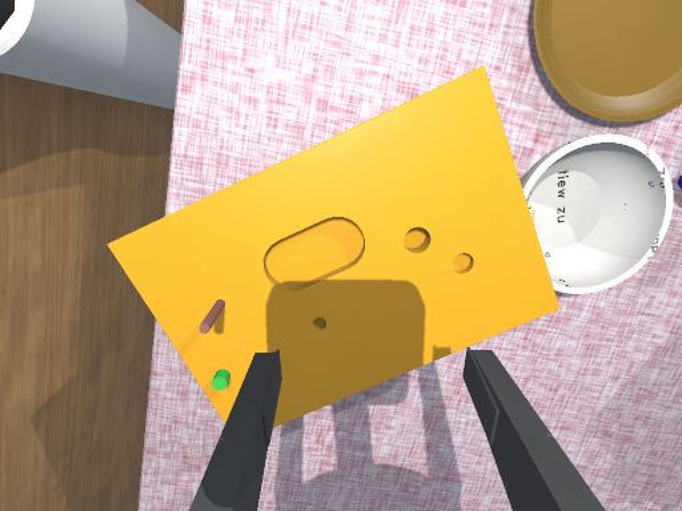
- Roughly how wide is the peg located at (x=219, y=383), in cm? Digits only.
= 0.8
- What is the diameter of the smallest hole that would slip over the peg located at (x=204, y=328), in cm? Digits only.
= 0.5
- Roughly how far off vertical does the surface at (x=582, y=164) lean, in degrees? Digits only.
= 49
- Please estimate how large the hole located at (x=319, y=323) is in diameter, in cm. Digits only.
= 0.7
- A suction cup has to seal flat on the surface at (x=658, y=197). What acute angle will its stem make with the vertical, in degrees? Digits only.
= 81
